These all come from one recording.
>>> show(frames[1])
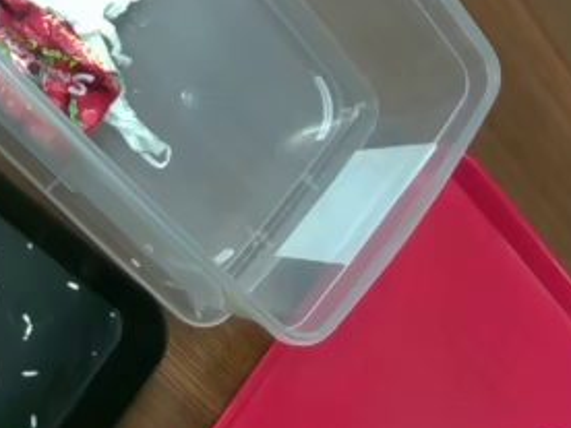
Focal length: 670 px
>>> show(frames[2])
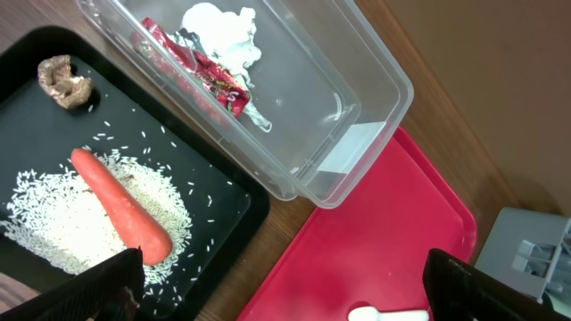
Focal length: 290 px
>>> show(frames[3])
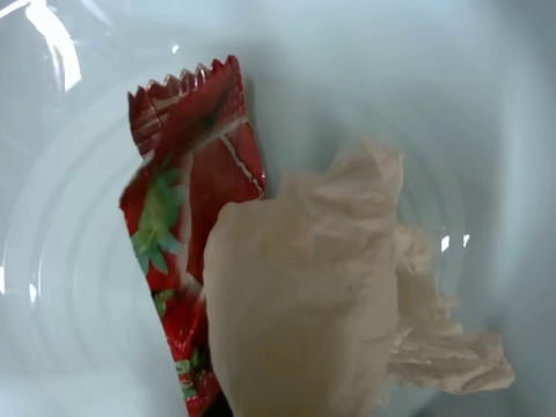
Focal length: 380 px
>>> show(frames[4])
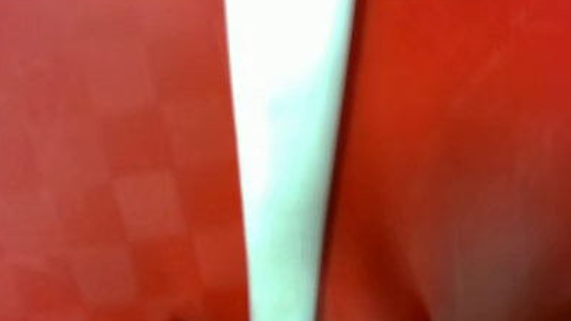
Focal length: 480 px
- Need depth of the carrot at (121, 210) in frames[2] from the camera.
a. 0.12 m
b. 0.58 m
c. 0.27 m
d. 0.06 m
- c. 0.27 m
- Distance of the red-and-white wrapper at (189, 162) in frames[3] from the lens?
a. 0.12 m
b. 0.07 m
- b. 0.07 m
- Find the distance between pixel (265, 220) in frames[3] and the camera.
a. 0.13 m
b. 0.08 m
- b. 0.08 m
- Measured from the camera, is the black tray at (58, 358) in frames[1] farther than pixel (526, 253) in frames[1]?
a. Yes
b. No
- b. No
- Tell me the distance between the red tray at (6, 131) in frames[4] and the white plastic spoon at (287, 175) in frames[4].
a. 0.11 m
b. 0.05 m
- b. 0.05 m
